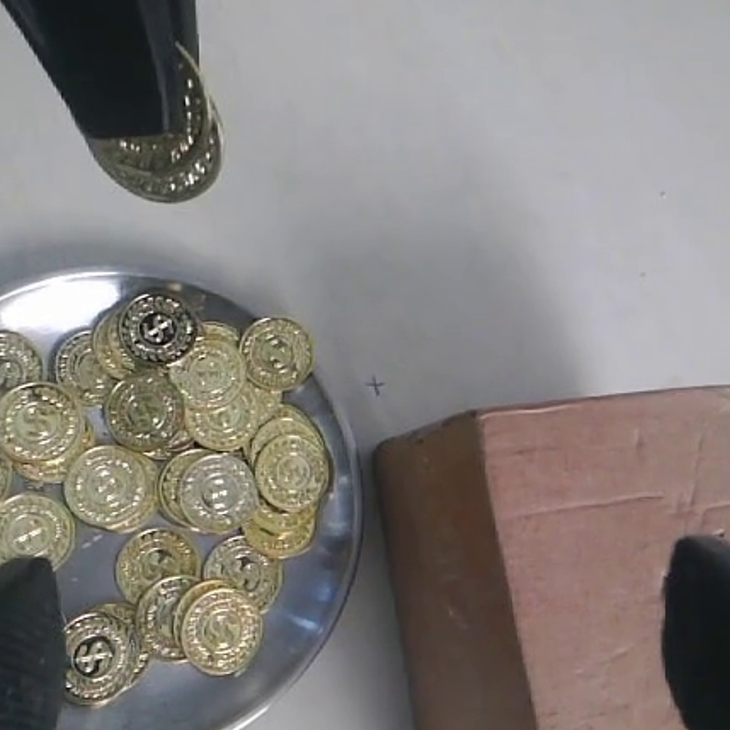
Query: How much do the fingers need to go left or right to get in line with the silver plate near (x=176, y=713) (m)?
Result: It's 0.069 m left.
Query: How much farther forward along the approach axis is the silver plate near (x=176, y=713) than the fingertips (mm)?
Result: Approximately 168 mm.
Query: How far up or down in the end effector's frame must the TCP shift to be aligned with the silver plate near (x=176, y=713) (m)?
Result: The gripper should go 0.170 m down.
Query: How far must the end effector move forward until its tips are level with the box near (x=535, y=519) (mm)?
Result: About 162 mm along the axis.
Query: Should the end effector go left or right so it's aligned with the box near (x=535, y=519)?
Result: Pretty sure it's right.
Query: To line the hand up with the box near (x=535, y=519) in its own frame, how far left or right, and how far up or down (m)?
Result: Shift 0.067 m right and 0.080 m down.
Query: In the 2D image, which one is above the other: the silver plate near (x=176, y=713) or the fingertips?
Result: In the 2D image, the fingertips are above the silver plate near (x=176, y=713).
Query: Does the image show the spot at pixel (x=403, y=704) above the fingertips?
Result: No.
